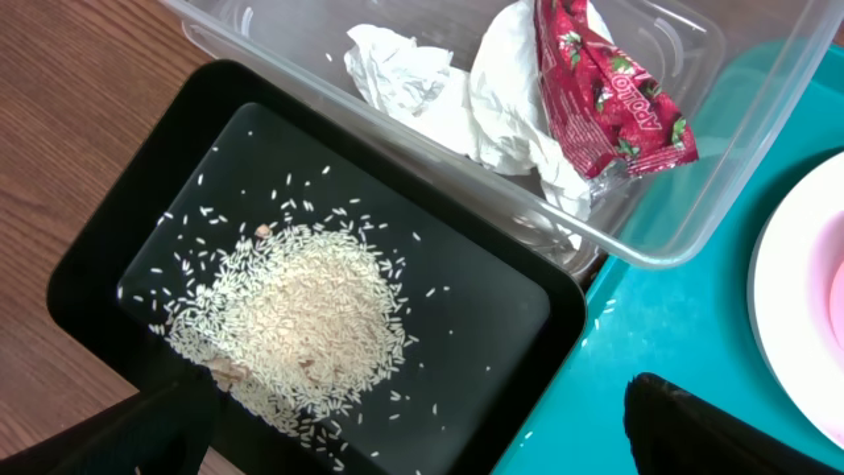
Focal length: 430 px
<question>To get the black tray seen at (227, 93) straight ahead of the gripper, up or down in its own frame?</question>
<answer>up</answer>
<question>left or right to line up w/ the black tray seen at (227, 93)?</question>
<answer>left</answer>
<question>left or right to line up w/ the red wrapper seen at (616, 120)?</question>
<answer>right</answer>
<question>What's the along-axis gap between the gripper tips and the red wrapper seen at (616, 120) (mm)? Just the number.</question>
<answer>143</answer>
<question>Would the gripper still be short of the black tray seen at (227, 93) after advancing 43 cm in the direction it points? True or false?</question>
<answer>false</answer>
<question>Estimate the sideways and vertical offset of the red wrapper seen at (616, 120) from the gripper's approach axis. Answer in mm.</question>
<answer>right 95, up 32</answer>
